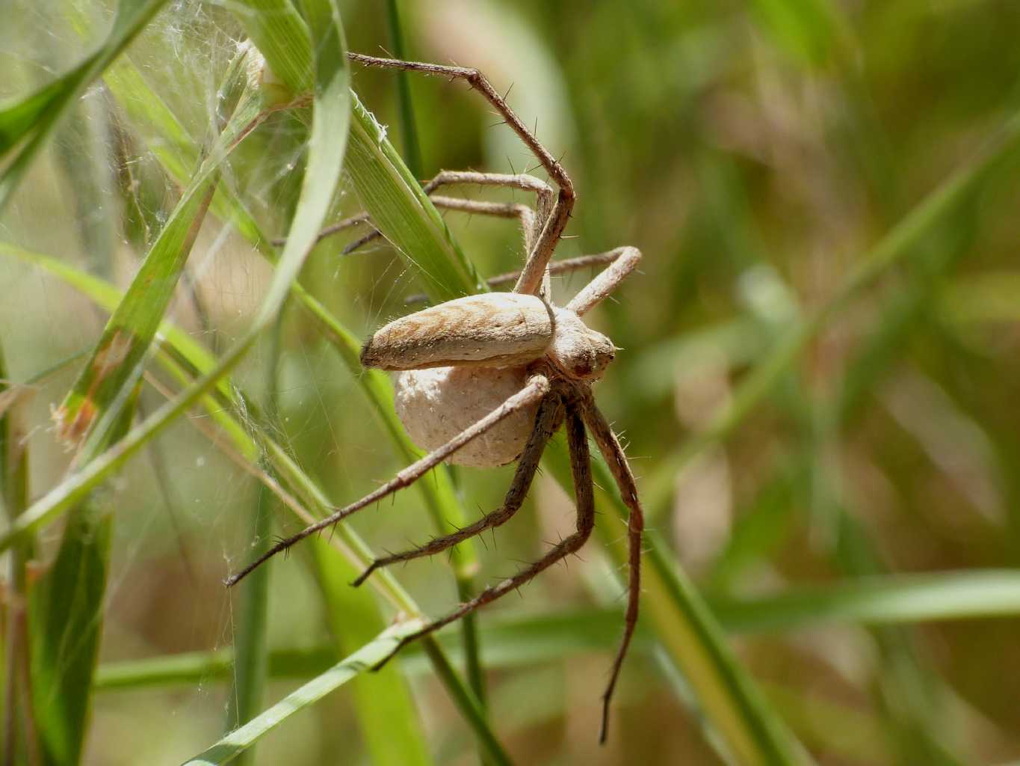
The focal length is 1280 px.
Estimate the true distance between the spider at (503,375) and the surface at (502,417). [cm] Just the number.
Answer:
0.6
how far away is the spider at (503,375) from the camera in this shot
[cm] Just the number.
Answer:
8.1
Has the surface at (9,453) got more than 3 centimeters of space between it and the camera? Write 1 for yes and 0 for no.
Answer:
1
